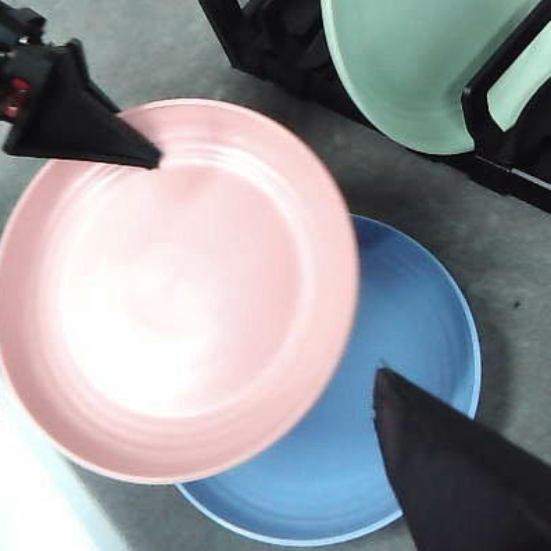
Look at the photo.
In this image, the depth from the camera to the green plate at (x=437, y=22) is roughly thirty-eight centimetres.
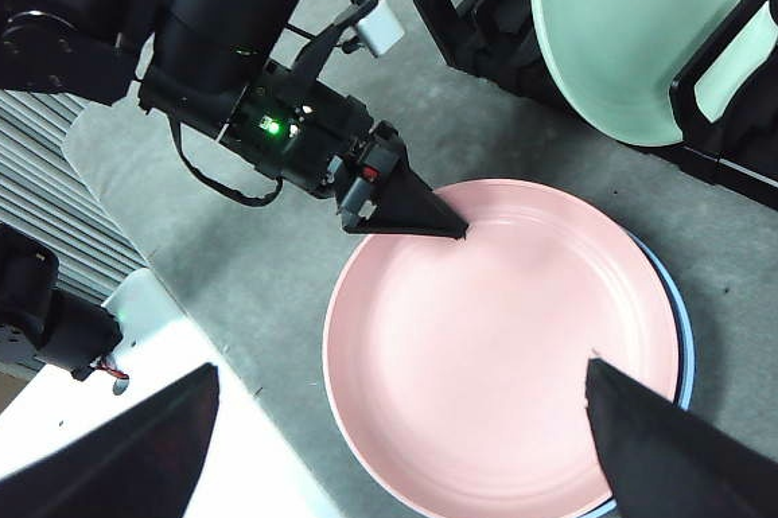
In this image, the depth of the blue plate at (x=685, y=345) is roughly thirty-three centimetres.
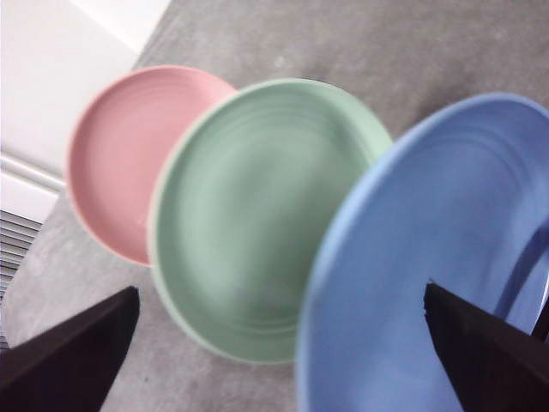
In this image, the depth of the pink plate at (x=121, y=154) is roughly thirty-eight centimetres.
